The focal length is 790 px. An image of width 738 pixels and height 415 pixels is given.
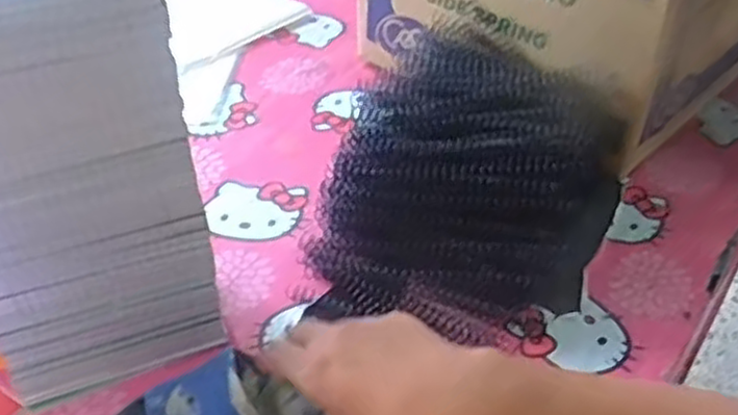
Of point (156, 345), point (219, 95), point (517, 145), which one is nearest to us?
point (156, 345)

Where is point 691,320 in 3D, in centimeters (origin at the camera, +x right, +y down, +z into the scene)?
(22.9, 8.0, 54.6)

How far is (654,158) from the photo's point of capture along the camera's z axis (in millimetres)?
669

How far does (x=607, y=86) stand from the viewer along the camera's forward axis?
59.5 centimetres

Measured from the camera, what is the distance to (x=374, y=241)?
573mm

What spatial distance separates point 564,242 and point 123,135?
295 millimetres

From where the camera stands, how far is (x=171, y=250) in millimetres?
469

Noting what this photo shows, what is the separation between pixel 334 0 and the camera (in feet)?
3.097

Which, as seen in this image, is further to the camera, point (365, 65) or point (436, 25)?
point (365, 65)

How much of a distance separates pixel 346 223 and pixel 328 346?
0.192 m

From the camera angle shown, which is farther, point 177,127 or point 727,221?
point 727,221

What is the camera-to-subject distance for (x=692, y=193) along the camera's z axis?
0.649m

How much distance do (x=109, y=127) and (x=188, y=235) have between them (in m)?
0.084

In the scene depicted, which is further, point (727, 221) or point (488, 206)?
point (727, 221)

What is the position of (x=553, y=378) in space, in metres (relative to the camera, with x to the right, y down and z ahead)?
(0.088, 0.081, 0.366)

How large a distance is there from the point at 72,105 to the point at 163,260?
11.5 centimetres

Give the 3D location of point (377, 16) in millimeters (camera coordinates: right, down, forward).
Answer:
(9, -181, 769)

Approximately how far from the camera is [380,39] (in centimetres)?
77.8

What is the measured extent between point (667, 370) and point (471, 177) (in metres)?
0.188

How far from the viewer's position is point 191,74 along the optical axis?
85.6cm

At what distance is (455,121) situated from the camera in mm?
589

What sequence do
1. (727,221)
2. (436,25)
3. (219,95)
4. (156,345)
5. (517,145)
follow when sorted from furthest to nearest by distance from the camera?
1. (219,95)
2. (436,25)
3. (727,221)
4. (517,145)
5. (156,345)

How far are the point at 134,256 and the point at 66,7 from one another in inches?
5.93
